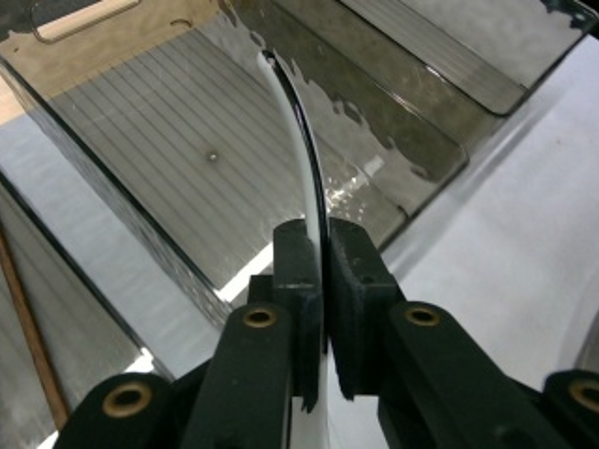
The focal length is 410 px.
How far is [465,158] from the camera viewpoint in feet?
0.726

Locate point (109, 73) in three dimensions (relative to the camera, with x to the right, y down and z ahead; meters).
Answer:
(-0.145, -0.115, 0.302)

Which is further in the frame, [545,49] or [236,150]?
[545,49]

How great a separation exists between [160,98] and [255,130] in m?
0.076

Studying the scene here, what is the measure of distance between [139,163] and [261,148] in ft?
0.279

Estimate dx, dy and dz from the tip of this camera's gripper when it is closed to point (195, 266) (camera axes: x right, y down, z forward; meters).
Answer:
(-0.049, 0.010, 0.057)

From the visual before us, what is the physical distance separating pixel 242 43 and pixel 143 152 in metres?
0.116

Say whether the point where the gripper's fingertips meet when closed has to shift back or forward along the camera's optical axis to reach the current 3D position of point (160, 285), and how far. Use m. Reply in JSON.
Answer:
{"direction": "forward", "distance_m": 0.126}

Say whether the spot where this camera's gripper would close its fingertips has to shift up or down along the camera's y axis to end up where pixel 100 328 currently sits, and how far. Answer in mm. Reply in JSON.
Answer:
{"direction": "down", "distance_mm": 51}

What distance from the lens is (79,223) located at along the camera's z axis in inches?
9.76

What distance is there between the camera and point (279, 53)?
0.927 ft

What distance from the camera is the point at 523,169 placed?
329 millimetres

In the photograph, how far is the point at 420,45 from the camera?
0.374 meters

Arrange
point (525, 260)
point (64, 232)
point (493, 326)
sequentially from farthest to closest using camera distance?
point (525, 260) → point (493, 326) → point (64, 232)

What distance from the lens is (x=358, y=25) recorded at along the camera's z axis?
0.266m

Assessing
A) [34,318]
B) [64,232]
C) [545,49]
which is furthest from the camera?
[545,49]

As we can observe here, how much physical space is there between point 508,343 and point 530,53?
24.4 cm

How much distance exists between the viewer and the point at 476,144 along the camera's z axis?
0.874ft

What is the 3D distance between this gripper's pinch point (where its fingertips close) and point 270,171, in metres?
0.181

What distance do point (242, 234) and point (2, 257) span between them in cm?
13.9

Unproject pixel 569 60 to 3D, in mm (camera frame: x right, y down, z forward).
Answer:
(260, -158, 400)

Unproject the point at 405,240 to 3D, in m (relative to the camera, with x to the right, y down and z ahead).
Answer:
(0.072, 0.011, 0.283)

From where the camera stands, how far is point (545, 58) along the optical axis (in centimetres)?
34.3

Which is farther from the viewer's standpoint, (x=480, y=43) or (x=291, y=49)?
(x=480, y=43)

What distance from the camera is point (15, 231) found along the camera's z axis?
0.781ft

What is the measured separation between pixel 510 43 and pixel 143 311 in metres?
0.362

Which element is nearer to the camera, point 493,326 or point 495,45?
point 493,326
